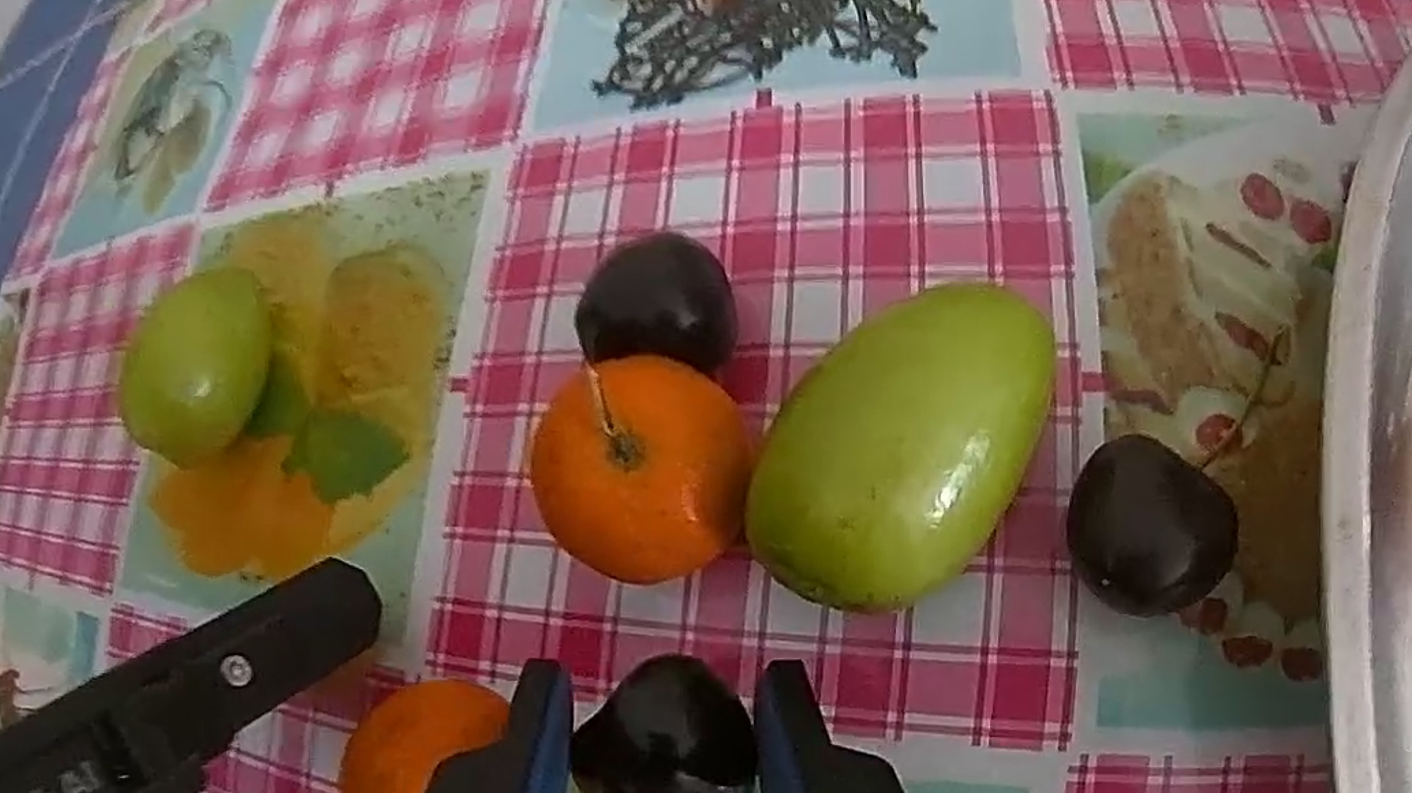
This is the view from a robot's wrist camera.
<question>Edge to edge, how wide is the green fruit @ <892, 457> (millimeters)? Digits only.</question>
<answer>34</answer>
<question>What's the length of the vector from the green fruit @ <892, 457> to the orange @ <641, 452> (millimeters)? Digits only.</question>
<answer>38</answer>
